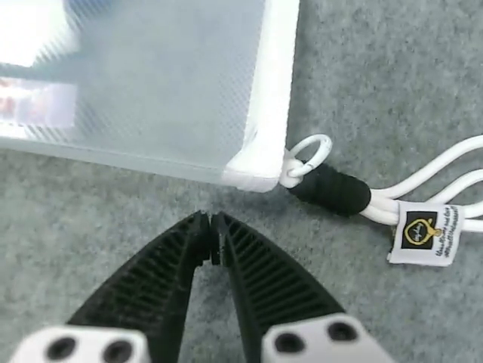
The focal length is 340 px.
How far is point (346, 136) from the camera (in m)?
0.15
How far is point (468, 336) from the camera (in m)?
0.16
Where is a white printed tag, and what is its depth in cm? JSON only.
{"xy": [426, 240], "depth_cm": 14.8}
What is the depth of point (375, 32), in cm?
15.5
